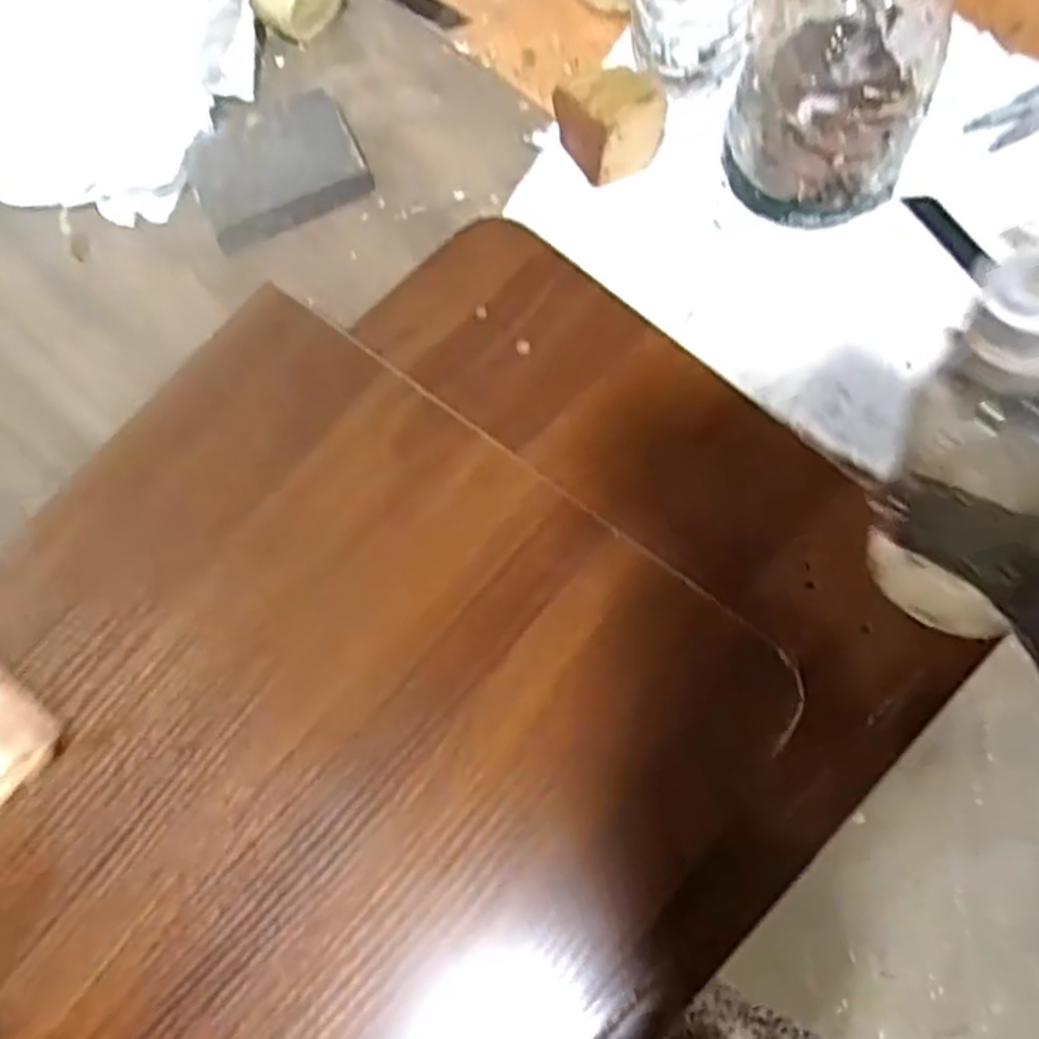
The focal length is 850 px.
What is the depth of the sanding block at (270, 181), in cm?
51.2
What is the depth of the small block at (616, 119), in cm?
48.7
